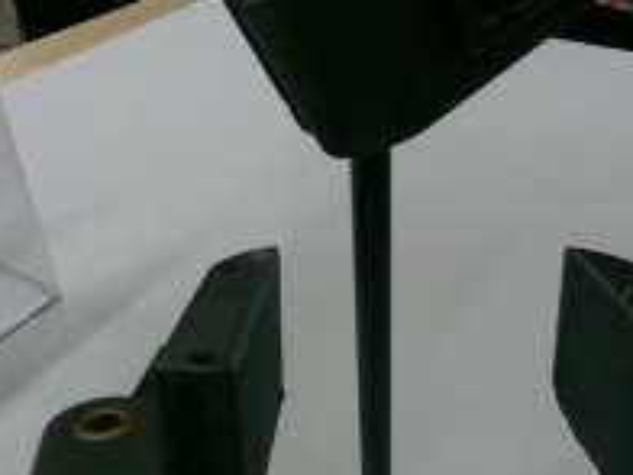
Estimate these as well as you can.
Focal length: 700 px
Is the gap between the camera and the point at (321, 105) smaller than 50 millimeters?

nope

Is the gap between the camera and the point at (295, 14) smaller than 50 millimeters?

nope

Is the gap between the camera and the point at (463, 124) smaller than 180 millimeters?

nope

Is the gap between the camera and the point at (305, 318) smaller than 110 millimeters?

nope

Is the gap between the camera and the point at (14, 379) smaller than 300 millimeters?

yep

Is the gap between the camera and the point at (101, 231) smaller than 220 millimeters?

nope

